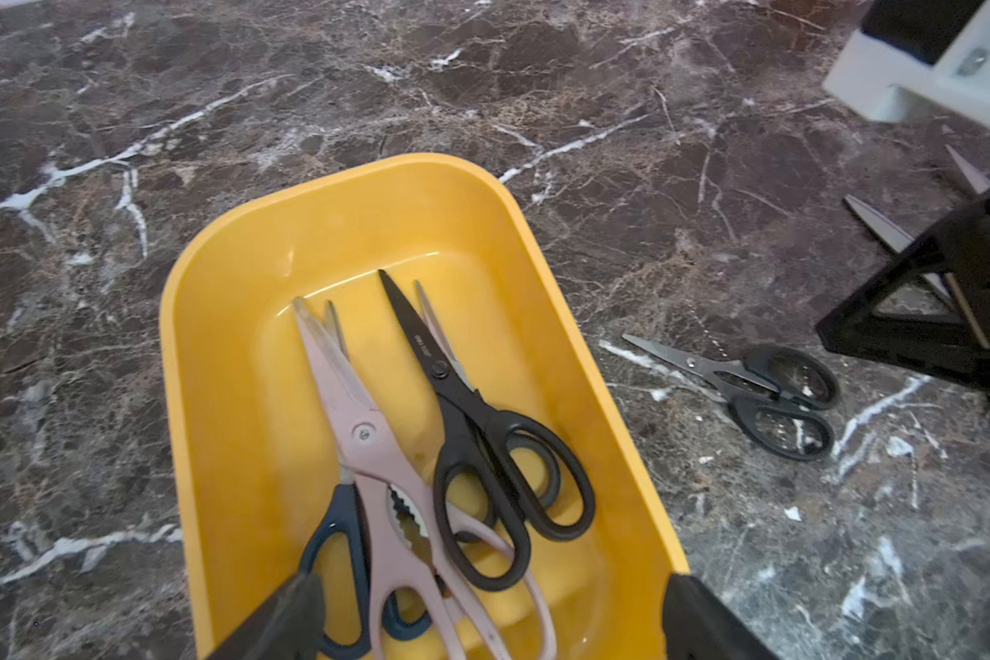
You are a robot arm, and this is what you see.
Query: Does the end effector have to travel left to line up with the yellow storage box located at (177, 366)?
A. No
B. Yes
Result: B
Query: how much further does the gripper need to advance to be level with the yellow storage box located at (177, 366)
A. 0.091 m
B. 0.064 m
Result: A
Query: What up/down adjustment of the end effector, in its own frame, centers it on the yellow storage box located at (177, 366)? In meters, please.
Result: 0.003 m up
